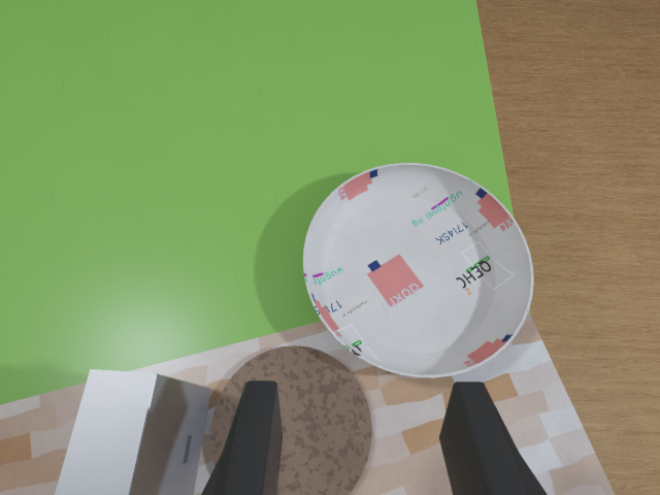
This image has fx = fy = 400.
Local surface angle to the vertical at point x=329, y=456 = 90 degrees
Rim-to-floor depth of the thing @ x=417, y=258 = 1.7 centimetres
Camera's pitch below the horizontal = 67 degrees
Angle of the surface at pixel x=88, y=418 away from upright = 90 degrees
